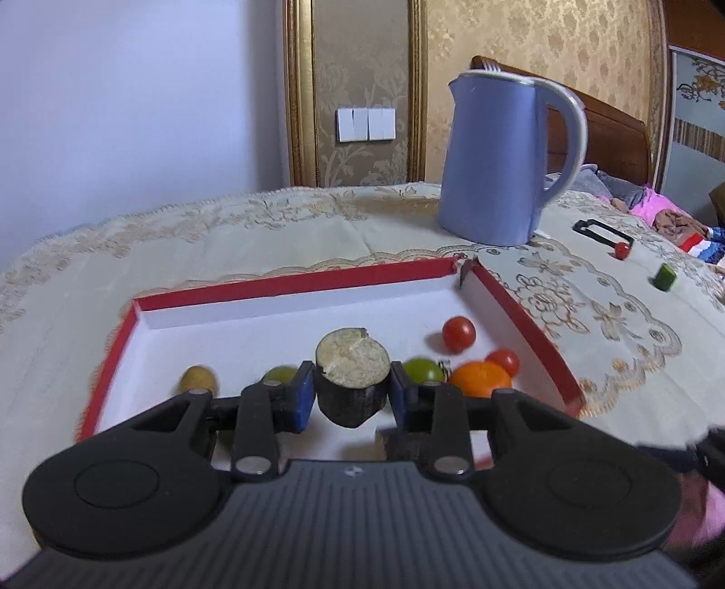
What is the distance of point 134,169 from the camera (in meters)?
0.703

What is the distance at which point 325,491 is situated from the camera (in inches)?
2.10

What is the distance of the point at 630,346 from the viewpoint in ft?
0.800

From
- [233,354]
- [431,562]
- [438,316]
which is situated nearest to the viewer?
[431,562]

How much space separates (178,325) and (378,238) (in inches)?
10.33

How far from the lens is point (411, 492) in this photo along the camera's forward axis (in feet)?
0.174

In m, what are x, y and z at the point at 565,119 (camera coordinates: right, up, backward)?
(0.259, 0.204, -0.317)

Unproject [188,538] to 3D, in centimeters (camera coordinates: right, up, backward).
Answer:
(-2.7, -4.1, -3.9)

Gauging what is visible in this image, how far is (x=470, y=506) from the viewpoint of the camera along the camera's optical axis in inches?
1.90

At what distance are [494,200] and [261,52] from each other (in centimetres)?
71.5

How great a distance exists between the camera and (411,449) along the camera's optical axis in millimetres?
144

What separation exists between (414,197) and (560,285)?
31.3cm

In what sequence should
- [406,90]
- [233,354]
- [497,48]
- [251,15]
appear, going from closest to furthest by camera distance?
1. [233,354]
2. [251,15]
3. [406,90]
4. [497,48]

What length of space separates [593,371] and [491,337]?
99 mm

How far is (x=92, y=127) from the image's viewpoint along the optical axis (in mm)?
595

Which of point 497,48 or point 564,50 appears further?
point 564,50

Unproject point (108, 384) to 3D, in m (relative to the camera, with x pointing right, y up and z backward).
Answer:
(-0.172, -0.069, -0.184)

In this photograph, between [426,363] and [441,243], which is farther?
[441,243]

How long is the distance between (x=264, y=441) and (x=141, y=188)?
90.4 cm

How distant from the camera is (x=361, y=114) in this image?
0.806 metres

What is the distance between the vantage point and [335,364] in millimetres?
131

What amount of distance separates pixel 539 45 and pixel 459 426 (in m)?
1.514
